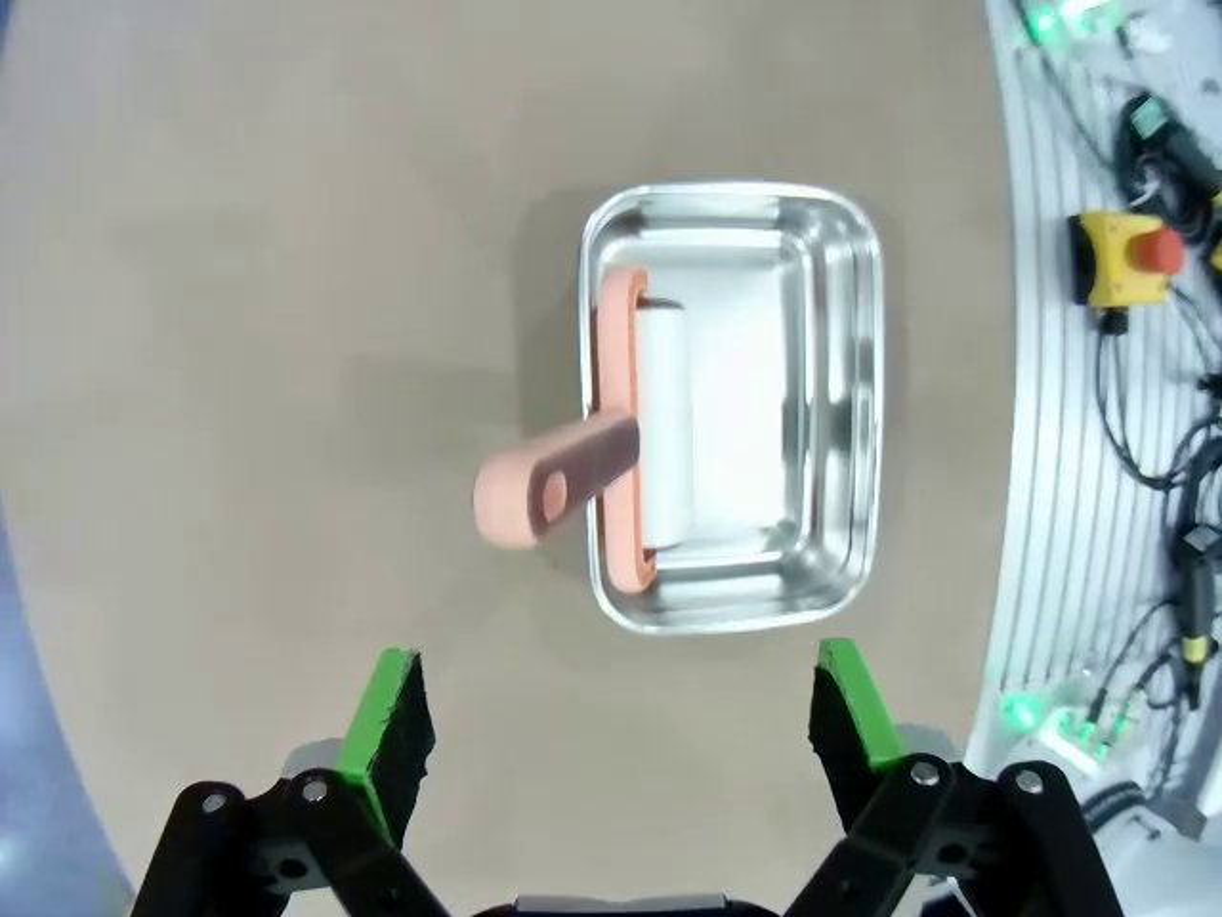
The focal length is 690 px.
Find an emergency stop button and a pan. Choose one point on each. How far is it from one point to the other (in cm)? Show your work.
Emergency stop button: at (1137, 249), depth ≈ 42.2 cm
Pan: at (860, 383), depth ≈ 29.1 cm
Gap in the image plane ≈ 34.2 cm
Depth gap = 42.2 - 29.1 = 13.1 cm
Distance = √(gap in the image plane² + depth gap²) = √(34.2² + 13.1²) = 36.6 cm
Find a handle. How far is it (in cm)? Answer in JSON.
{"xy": [554, 491], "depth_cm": 17.8}
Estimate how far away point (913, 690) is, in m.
0.379
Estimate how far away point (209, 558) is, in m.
0.319
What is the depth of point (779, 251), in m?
0.317
